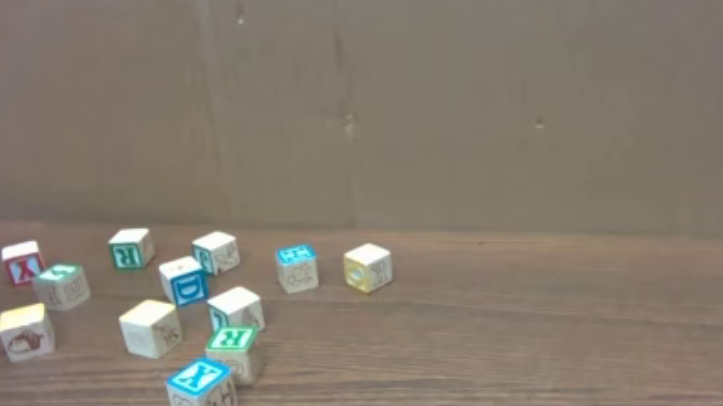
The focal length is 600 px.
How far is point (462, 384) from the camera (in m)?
0.404
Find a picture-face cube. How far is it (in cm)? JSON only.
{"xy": [151, 326], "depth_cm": 43.3}
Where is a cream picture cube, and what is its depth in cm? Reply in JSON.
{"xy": [366, 260], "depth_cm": 51.4}
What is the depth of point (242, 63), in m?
0.599
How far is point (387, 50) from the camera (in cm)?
57.0
